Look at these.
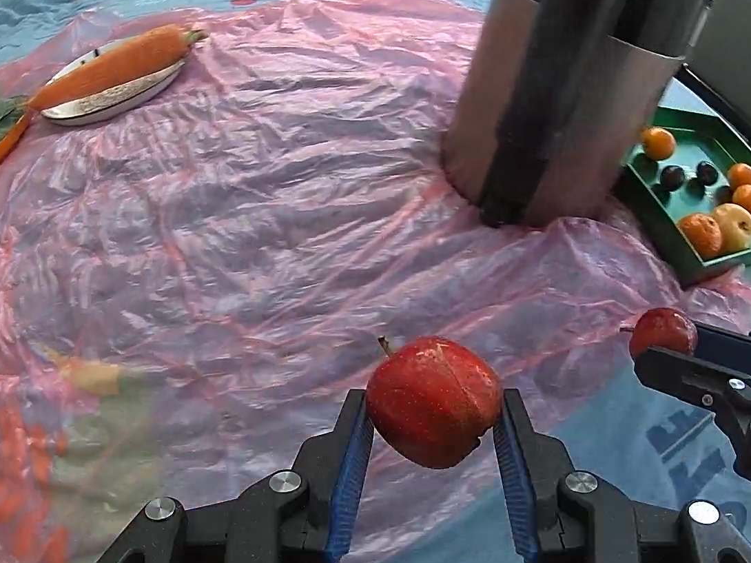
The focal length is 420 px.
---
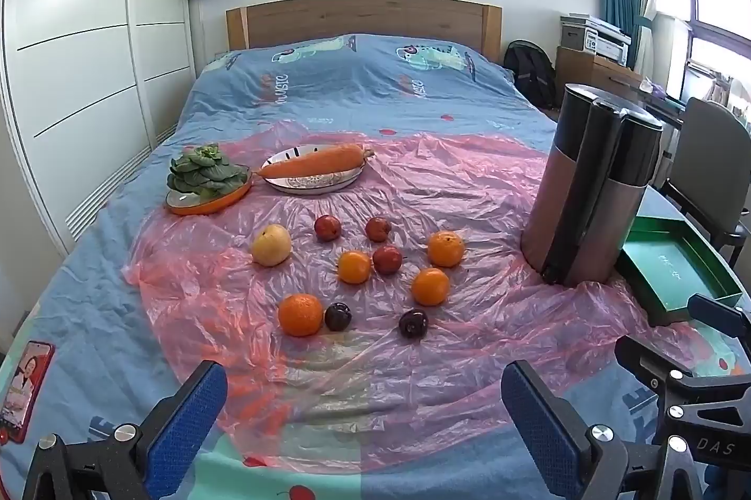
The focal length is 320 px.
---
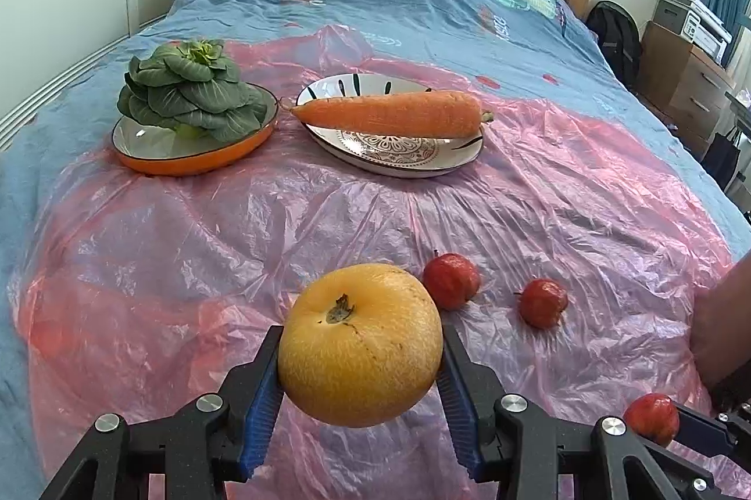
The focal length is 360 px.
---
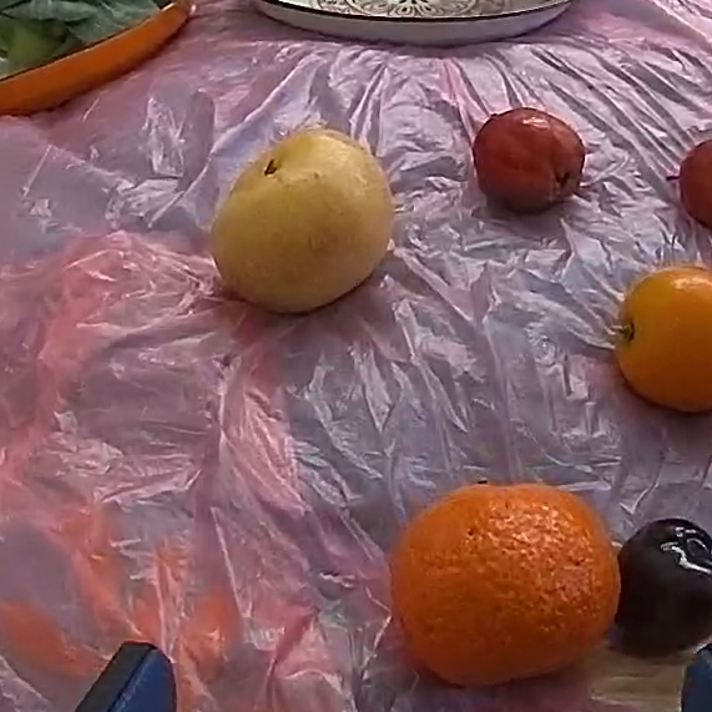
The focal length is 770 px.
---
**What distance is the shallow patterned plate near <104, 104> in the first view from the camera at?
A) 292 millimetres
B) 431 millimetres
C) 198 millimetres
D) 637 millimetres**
A

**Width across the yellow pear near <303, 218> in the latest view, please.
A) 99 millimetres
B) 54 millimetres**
B

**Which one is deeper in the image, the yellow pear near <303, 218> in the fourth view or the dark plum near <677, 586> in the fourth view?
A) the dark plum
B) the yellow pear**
B

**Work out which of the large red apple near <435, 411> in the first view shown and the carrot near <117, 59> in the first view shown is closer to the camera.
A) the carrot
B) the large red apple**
B

